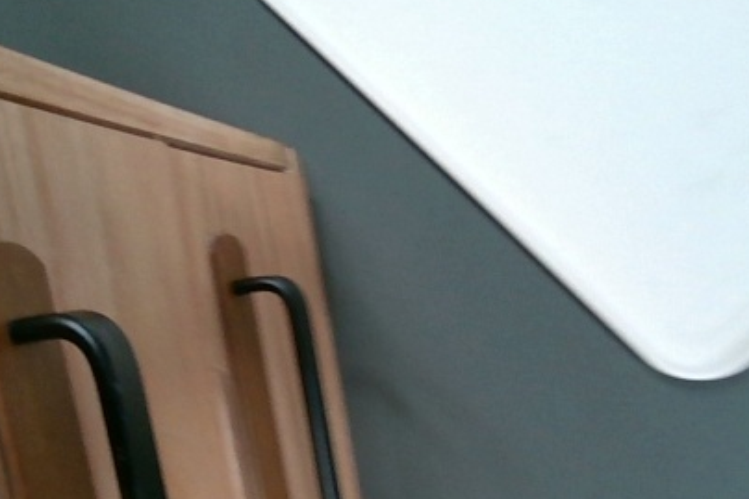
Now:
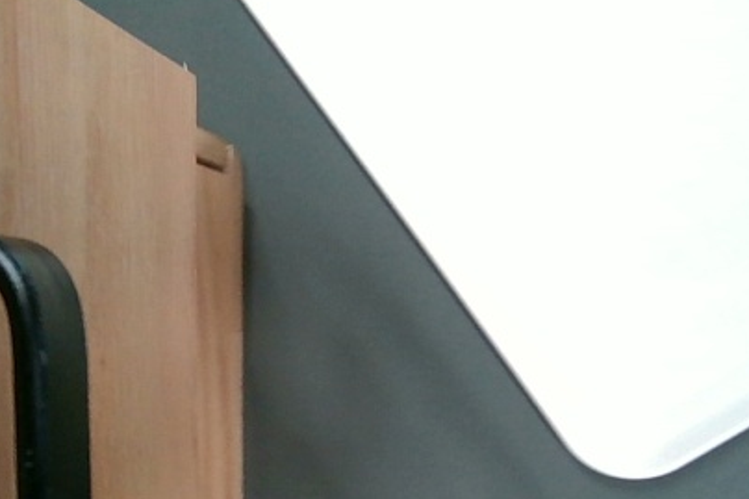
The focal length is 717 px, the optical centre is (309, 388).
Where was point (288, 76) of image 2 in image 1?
[330, 73]
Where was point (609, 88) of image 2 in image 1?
[632, 33]
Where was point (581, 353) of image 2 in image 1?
[644, 275]
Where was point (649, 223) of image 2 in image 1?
[688, 149]
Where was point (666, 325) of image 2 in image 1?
[718, 237]
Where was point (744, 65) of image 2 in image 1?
out of view
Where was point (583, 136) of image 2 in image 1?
[615, 81]
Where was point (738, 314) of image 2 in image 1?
out of view
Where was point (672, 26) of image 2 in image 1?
out of view
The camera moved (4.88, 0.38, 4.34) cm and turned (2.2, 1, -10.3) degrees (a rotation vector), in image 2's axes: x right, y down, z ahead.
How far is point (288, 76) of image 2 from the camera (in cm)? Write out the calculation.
Same point in image 1: (330, 73)
Lens distortion: small
With the camera's turn undone = (330, 73) rotated by (-2.2, -1, 10.3) degrees = (370, 113)
Disparity in x = 370 - 288 = 82 px
Pixels from centre = 370 - 309 = 61 px
Depth = (focal length * move right - pixels from centre * move ahead) / disparity = (717 * 4.88 - 61 * 4.34) / 82 = (3498.96 - 264.74) / 82 = 3234.22 / 82 = 39.4 cm
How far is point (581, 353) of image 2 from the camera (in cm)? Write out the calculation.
Same point in image 1: (644, 275)
Lens distortion: small
With the camera's turn undone = (644, 275) rotated by (-2.2, -1, 10.3) degrees = (640, 363)
Disparity in x = 640 - 581 = 59 px
Pixels from centre = 640 - 309 = 331 px
Depth = (focal length * move right - pixels from centre * move ahead) / disparity = (717 * 4.88 - 331 * 4.34) / 59 = (3498.96 - 1436.54) / 59 = 2062.42 / 59 = 35.0 cm
